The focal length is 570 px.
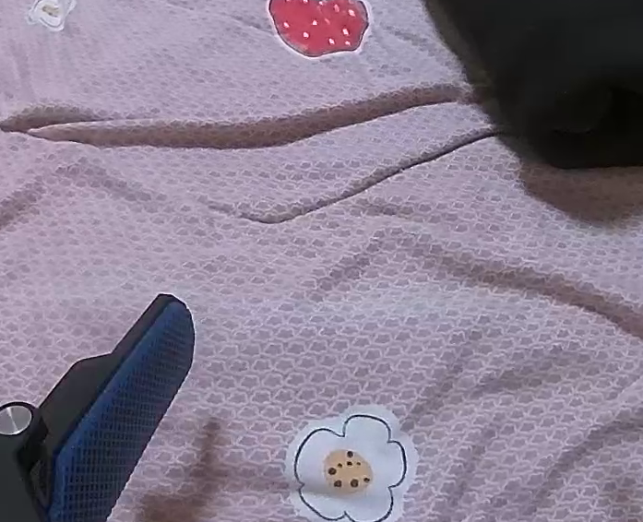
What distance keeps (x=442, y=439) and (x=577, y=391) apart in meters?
0.04

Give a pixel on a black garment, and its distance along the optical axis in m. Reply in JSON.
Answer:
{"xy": [616, 20], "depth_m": 0.173}

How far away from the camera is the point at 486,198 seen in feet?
0.65

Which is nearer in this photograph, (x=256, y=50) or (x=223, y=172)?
(x=223, y=172)

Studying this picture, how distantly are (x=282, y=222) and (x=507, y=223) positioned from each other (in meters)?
0.08

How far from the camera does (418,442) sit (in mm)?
146

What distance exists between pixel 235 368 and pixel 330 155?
9.3 cm

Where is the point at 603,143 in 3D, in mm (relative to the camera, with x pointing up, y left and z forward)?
(43, -108, 196)

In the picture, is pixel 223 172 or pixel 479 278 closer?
pixel 479 278

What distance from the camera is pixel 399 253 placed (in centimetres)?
18.2

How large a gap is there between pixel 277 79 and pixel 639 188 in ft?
0.52

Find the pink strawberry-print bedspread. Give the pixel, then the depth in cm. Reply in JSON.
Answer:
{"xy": [144, 133], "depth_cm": 20.9}

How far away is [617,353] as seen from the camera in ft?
0.52

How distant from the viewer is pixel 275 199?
0.20 meters

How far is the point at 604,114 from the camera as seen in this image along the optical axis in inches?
7.21

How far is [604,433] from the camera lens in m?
0.14

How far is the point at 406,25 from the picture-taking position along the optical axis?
0.26m

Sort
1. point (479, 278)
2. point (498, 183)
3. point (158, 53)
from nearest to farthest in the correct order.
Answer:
point (479, 278)
point (498, 183)
point (158, 53)

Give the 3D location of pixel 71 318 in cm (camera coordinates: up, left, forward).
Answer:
(-2.0, 7.5, 15.9)
